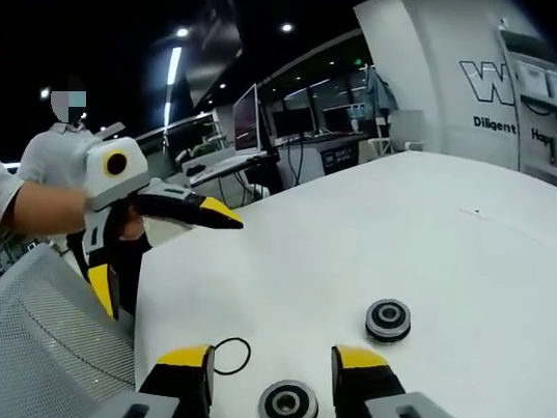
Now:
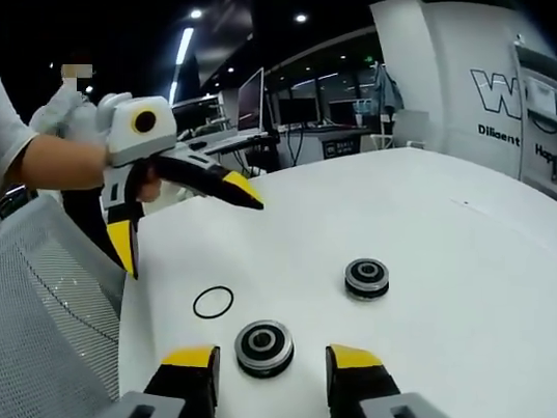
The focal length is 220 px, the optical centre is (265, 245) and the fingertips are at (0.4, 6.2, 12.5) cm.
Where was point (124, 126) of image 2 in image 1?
[98, 170]
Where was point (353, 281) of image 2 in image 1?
[373, 327]
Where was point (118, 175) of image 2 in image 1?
[98, 219]
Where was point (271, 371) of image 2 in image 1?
out of view
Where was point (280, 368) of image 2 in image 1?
out of view
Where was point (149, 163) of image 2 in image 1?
[129, 201]
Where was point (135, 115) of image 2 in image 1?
[106, 159]
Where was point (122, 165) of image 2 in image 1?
[102, 208]
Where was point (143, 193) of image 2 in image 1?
[126, 232]
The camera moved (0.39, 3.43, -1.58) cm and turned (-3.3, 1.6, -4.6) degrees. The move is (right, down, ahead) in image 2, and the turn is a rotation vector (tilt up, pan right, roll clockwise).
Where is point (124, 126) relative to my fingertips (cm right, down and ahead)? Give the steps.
Match in image 1: (98, 170)
Lens distortion: too large to triangulate
Estimated depth ~ 15.3 cm
Right of the camera ~ -13.2 cm
Down from the camera ~ -11.2 cm
From the fingertips = (right, down, depth) - fingertips = (-13.2, -11.2, 15.3) - (0.4, 6.2, 12.5) = (-13.6, -17.4, 2.8) cm
Between the fingers? no
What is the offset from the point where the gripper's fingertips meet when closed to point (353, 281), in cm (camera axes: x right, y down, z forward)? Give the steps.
Match in image 1: (373, 327)
Lens distortion: too large to triangulate
Estimated depth ~ 17.7 cm
Right of the camera ~ 7.5 cm
Down from the camera ~ 3.1 cm
From the fingertips = (right, down, depth) - fingertips = (7.5, 3.1, 17.7) - (0.4, 6.2, 12.5) = (7.1, -3.1, 5.2) cm
Between the fingers? no
